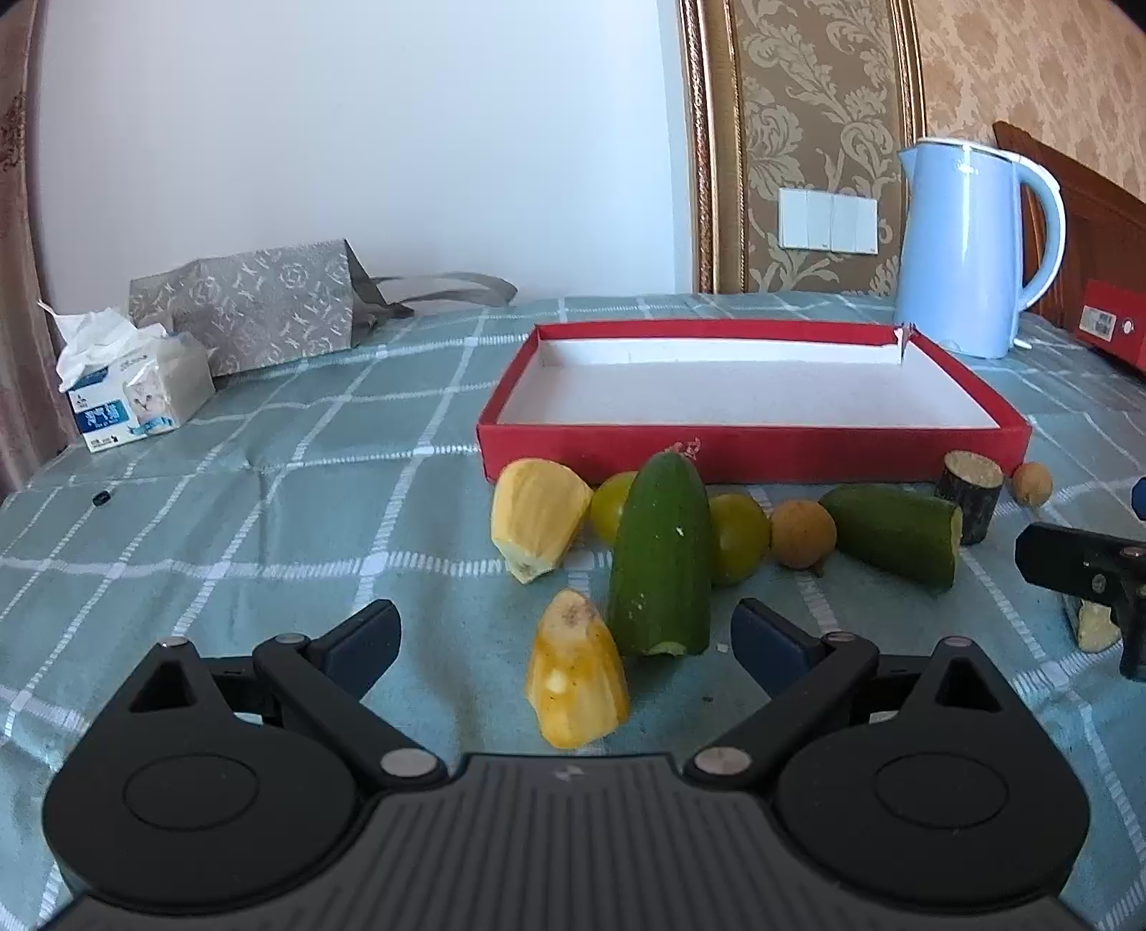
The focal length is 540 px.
The span of the green cucumber at pixel (658, 609) from edge to edge is 3.2 cm.
When the yellow fruit chunk at pixel (574, 677) and the red box at pixel (766, 399) are compared by distance to the camera, the closer is the yellow fruit chunk.
The estimated depth of the green cucumber at pixel (658, 609) from the camera is 15.4 cm.
